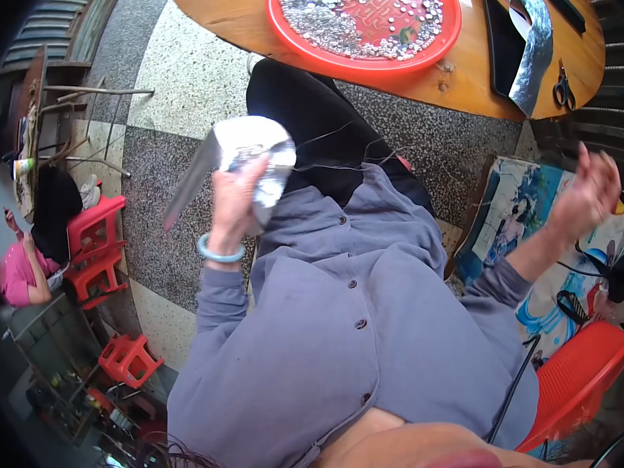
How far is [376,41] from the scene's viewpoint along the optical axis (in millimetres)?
198

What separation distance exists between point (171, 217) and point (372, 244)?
34.8cm

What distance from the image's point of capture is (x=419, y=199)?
359 millimetres

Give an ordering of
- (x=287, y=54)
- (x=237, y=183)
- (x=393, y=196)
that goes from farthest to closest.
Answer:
1. (x=393, y=196)
2. (x=237, y=183)
3. (x=287, y=54)

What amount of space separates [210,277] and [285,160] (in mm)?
199

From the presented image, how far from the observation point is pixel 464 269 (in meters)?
0.787

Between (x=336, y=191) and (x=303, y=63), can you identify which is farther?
(x=336, y=191)

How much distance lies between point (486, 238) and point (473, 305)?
1.955ft

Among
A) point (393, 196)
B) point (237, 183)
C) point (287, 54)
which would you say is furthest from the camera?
point (393, 196)

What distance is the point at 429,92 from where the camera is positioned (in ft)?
0.721

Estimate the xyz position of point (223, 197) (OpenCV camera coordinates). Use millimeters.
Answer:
(-114, -47, 293)

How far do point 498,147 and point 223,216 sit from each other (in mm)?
1106

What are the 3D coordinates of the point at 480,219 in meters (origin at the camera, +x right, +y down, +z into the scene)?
(0.677, -0.060, 0.794)

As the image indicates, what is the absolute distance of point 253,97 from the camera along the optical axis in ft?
1.177

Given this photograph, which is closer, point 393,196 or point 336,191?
point 393,196

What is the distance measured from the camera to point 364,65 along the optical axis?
8.26 inches

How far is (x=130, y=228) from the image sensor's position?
1268 mm

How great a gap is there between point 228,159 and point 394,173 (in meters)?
0.250

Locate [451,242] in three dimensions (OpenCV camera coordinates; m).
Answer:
(0.639, 0.037, 0.973)

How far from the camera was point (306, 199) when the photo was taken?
397 millimetres

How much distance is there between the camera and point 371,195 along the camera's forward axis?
0.335 metres

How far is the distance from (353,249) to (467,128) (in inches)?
34.64

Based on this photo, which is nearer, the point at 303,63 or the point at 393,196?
the point at 303,63
